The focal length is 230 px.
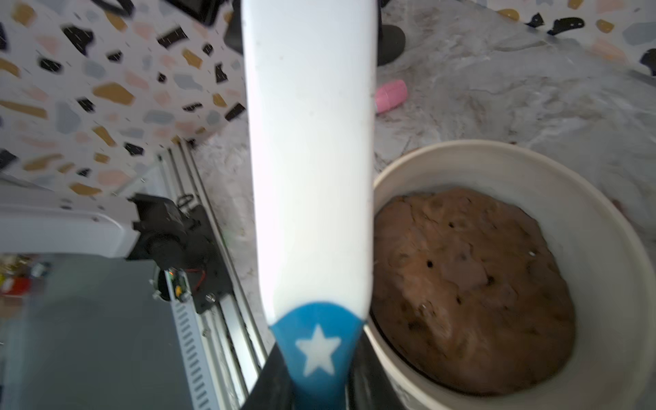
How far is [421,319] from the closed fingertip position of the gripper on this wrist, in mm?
165

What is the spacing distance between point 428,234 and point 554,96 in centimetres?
36.4

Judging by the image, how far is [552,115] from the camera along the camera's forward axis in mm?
371

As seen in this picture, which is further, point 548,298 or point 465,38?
point 465,38

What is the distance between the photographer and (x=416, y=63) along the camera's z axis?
488 millimetres

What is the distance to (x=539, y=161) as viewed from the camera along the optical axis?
19.5 cm

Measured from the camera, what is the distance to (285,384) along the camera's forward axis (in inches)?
2.55

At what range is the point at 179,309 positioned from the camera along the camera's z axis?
411mm

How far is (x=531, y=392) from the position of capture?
0.18 meters

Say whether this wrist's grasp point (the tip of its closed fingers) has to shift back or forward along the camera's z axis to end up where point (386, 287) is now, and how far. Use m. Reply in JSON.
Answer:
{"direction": "forward", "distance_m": 0.144}

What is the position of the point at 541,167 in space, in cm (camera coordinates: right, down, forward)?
(18.8, -2.9, 19.7)

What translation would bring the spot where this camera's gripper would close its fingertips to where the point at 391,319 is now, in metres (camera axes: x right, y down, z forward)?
(0.068, 0.058, 0.134)

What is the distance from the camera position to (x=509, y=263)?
0.22 meters

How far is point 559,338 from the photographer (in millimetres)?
187

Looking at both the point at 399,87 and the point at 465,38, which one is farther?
the point at 465,38

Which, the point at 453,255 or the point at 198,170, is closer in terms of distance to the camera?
the point at 453,255

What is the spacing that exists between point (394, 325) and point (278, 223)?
216 mm

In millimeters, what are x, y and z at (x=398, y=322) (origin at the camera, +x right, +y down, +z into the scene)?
(75, 109, 226)

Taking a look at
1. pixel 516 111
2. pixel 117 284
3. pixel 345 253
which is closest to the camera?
pixel 345 253

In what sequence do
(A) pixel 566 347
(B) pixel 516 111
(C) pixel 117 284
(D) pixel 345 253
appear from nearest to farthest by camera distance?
(D) pixel 345 253 < (A) pixel 566 347 < (B) pixel 516 111 < (C) pixel 117 284

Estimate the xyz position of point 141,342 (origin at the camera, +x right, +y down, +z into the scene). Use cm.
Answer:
(-32.2, 23.1, 40.6)

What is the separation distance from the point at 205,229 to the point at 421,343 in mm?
409

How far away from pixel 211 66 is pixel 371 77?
1.957 ft

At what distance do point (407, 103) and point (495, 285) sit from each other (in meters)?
0.35

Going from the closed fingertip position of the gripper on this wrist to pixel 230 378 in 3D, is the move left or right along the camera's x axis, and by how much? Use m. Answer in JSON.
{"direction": "left", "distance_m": 0.140}

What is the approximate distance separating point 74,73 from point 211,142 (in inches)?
9.64

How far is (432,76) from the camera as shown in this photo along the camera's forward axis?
46.3 centimetres
